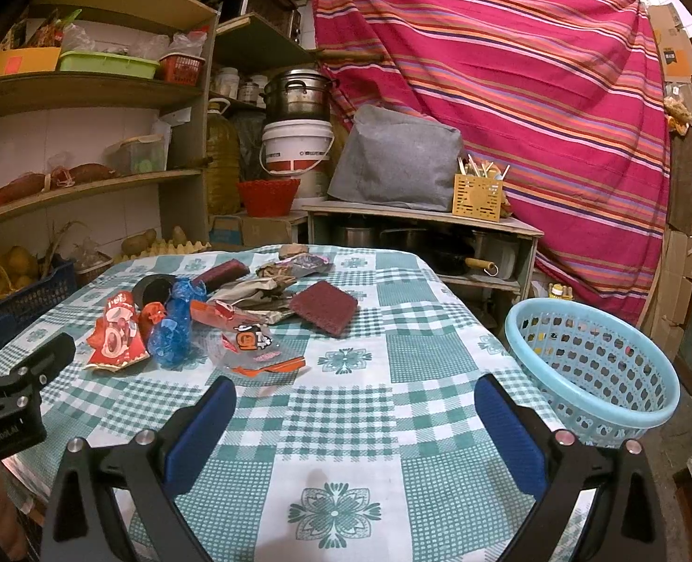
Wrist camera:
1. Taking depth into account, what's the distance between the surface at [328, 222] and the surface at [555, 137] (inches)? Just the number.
41.1
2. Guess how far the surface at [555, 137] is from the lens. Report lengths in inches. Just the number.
34.6
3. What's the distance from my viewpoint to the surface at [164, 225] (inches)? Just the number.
38.5
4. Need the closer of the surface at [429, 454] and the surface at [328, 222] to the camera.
surface at [429, 454]
